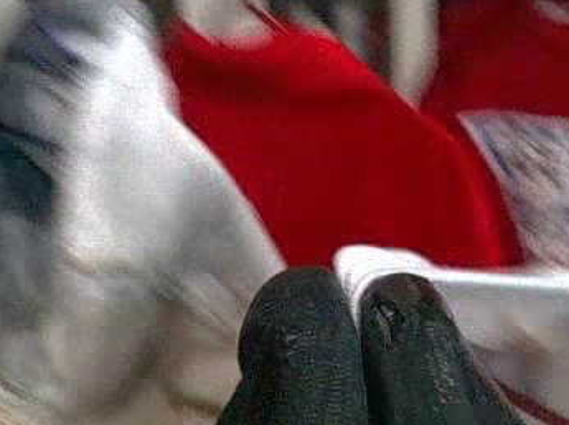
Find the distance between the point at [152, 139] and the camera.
Approximately 439mm.
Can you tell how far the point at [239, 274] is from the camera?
Approximately 467mm.
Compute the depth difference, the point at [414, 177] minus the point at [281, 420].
Approximately 426mm.
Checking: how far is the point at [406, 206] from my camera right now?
Approximately 499mm.
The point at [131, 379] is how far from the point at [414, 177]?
Approximately 272mm.
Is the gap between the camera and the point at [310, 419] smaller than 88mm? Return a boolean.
True
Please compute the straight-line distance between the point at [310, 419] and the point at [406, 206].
Approximately 447mm.
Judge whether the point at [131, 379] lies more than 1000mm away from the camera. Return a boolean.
False
